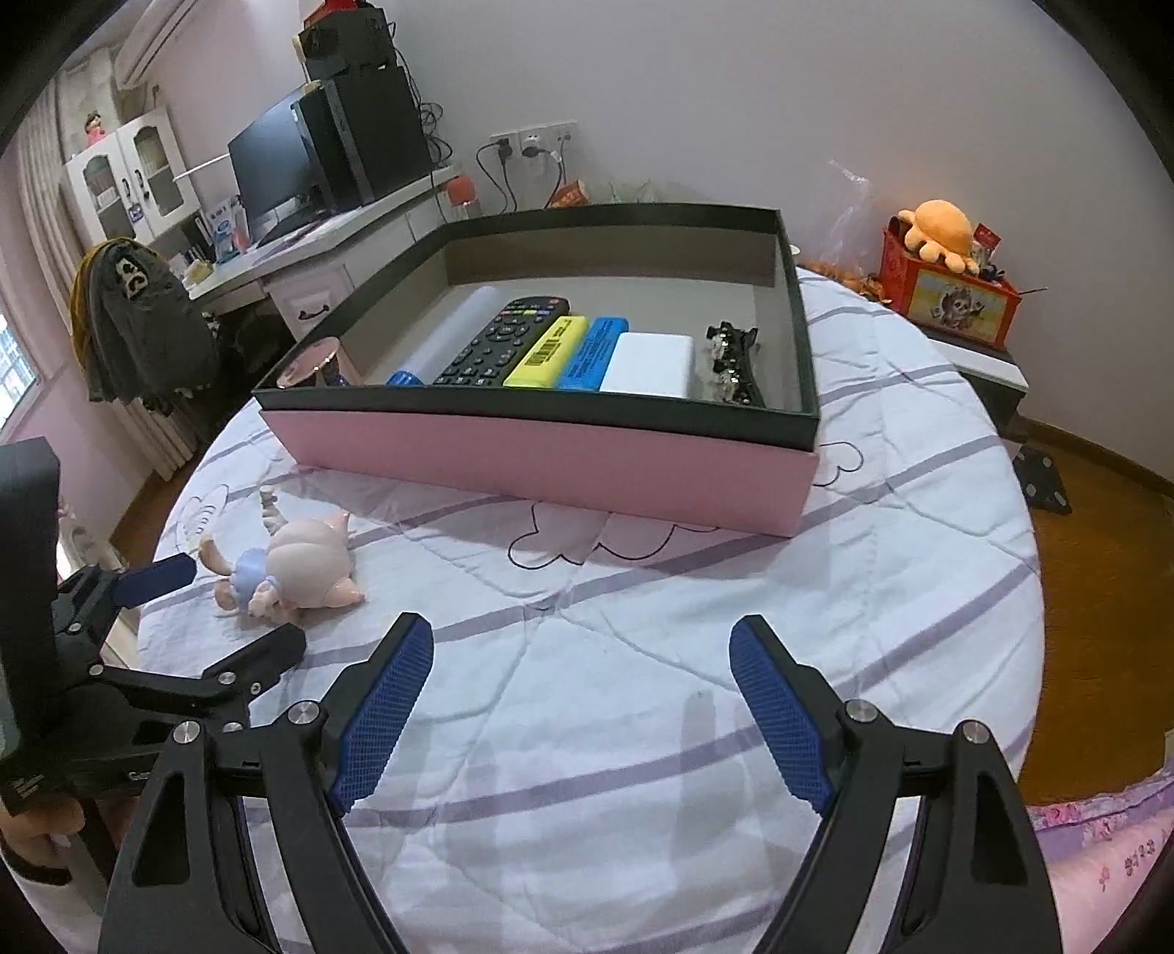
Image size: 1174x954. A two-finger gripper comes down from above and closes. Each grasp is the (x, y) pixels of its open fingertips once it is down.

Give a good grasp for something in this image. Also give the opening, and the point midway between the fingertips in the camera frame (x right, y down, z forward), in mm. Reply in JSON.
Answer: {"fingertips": [[307, 503], [316, 635]], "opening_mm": 84, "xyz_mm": [-125, 27, 183]}

